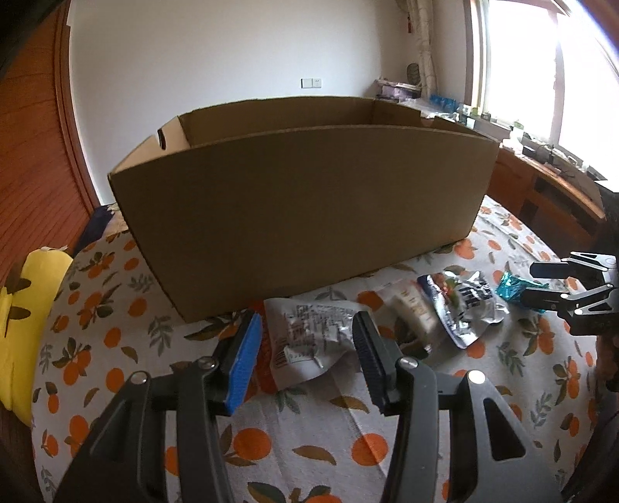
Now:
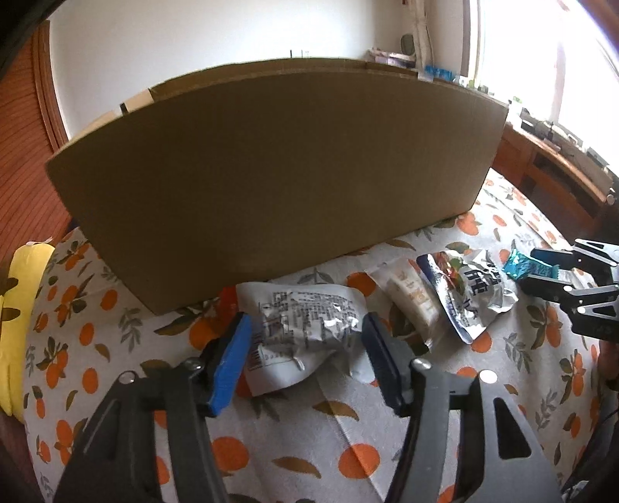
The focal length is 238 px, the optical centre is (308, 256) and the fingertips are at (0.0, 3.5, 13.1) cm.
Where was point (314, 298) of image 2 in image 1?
[330, 310]
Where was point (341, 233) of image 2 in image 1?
[353, 257]
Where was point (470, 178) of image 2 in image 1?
[465, 209]
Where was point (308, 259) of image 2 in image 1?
[324, 279]
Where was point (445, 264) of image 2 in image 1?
[442, 283]
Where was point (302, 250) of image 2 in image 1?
[320, 271]
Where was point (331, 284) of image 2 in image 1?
[344, 301]
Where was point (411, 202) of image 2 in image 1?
[413, 231]
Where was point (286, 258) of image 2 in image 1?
[306, 277]
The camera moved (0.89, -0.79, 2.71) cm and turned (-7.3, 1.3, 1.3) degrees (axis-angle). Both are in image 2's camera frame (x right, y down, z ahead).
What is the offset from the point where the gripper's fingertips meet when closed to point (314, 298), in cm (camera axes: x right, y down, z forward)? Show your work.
Match in image 1: (330, 310)
Lens distortion: small
Without the rotation = (330, 310) rotated by (7.3, -1.3, -1.3) degrees = (325, 278)
Parallax in y = 278 − 298 = -20 px
Pixels from centre = 278 − 256 = 22 px
Depth = (focal length × move down − pixels from centre × move ahead) ÷ parallax = (238 × (-0.79) − 22 × 2.71) ÷ (-20) = (-188.02 − 59.62) ÷ (-20) = -247.64 ÷ (-20) = 12.4 cm
Right of the camera = (x − centre x) × depth ÷ focal length = (314 − 308) × 12.4 ÷ 238 = 0.3 cm
Down from the camera = (y − centre y) × depth ÷ focal length = (298 − 256) × 12.4 ÷ 238 = 2.2 cm
From the fingertips = (right, down, depth) − fingertips = (0.3, 2.2, 12.4) − (0.0, 3.5, 13.1) = (0.3, -1.3, -0.7) cm
Is that point where the fingertips would close? maybe
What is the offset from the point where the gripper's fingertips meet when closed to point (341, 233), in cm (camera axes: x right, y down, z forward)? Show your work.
Match in image 1: (353, 257)
Lens distortion: small
Without the rotation = (353, 257) rotated by (7.3, -1.3, -1.3) degrees = (347, 226)
Parallax in y = 226 − 233 = -7 px, too small to triangulate
Depth ≈ 14.8 cm
Right of the camera = (x − centre x) × depth ÷ focal length = (341 − 308) × 14.8 ÷ 238 = 2.1 cm
Down from the camera = (y − centre y) × depth ÷ focal length = (233 − 256) × 14.8 ÷ 238 = -1.4 cm
From the fingertips = (right, down, depth) − fingertips = (2.1, -1.4, 14.8) − (0.0, 3.5, 13.1) = (2.1, -4.9, 1.7) cm
Is that point where the fingertips would close? no
